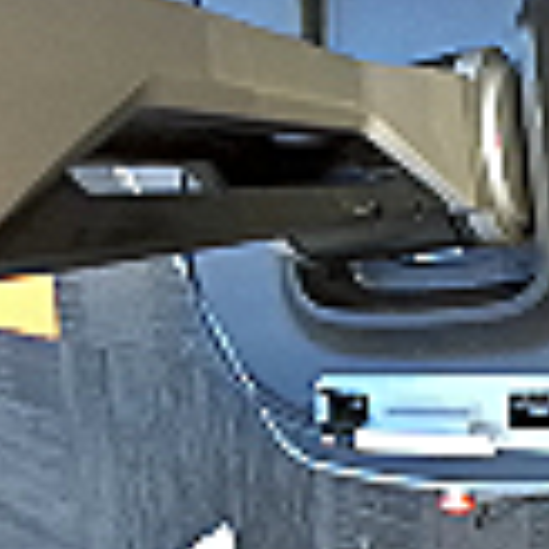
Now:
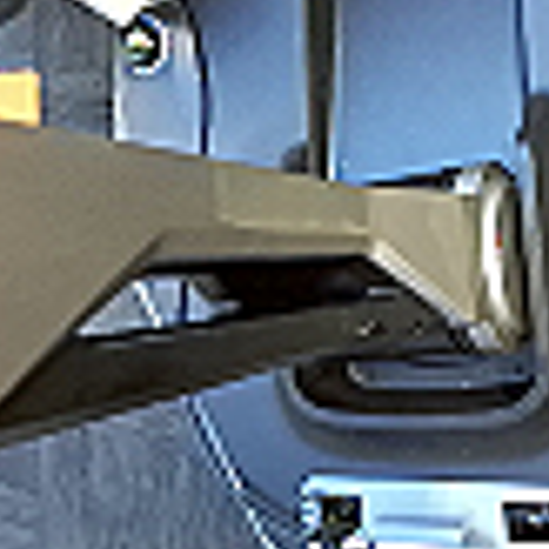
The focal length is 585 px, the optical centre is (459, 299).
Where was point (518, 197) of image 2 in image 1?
[519, 84]
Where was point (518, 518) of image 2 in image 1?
[522, 408]
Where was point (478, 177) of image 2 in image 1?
[478, 61]
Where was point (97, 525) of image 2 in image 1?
[121, 439]
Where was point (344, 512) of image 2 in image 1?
[354, 407]
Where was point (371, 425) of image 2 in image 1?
[377, 322]
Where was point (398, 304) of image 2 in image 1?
[397, 184]
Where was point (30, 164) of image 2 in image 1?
out of view
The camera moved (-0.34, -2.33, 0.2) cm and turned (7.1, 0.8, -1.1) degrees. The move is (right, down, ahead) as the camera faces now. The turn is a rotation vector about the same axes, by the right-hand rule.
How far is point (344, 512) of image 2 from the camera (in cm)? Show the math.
In image 1: (354, 407)
Lens distortion: small
Corrected for the turn = (354, 407) rotated by (-7.1, -0.8, 1.1) degrees = (339, 482)
Parallax in y = 482 - 512 = -30 px
Pixels from centre = 482 - 299 = 183 px
Depth = (focal length · move down - pixels from centre · move ahead) / parallax = (585 · (-2.33) - 183 · 0.2) / (-30) = (-1363.05 - 36.6) / (-30) = -1399.65 / (-30) = 46.7 cm
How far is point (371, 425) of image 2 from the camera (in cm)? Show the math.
In image 1: (377, 322)
Lens distortion: small
Corrected for the turn = (377, 322) rotated by (-7.1, -0.8, 1.1) degrees = (366, 394)
Parallax in y = 394 - 425 = -31 px
Pixels from centre = 394 - 299 = 95 px
Depth = (focal length · move down - pixels from centre · move ahead) / parallax = (585 · (-2.33) - 95 · 0.2) / (-31) = (-1363.05 - 19) / (-31) = -1382.05 / (-31) = 44.6 cm
